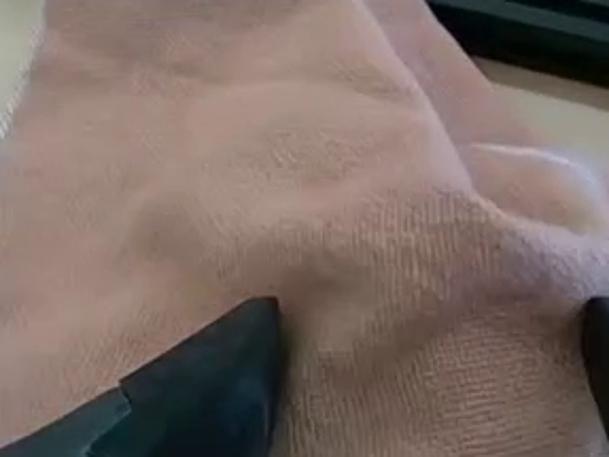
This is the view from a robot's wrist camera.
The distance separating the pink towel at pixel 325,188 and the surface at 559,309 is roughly 1.7 inches.
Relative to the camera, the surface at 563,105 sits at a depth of 7.9 inches.
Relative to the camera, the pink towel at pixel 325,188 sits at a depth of 4.6 inches.
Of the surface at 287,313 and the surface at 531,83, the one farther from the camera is the surface at 531,83.
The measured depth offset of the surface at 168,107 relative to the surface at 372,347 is 2.3 inches.
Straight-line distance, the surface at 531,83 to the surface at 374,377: 5.3 inches.
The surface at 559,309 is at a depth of 4.1 inches.
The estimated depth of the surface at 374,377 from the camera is 4.1 inches.
